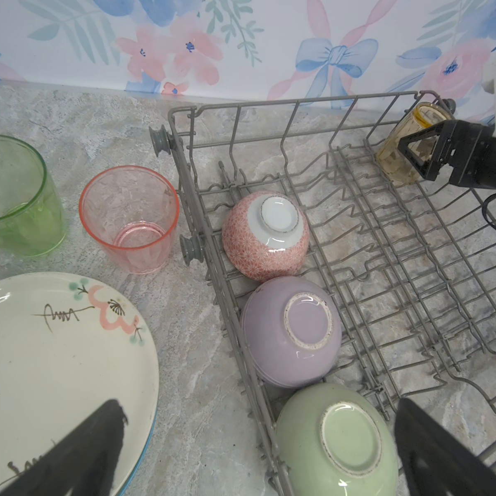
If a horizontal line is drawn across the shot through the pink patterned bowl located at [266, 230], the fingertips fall below it.
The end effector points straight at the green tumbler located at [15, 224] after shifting 7.8 in left and 0.2 in up.
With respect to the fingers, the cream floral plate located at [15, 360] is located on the left.
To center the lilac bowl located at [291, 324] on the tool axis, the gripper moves 1.3 in right and 3.4 in down.
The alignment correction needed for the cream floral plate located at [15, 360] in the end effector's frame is 8.1 in left and 3.7 in down.
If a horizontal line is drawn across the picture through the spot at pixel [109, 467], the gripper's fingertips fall above it.
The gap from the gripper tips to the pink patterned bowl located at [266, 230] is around 9.4 in.
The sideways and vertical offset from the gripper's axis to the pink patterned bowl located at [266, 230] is 0.5 in right and 1.2 in down.
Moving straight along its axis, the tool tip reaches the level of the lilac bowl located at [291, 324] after 5.8 in.
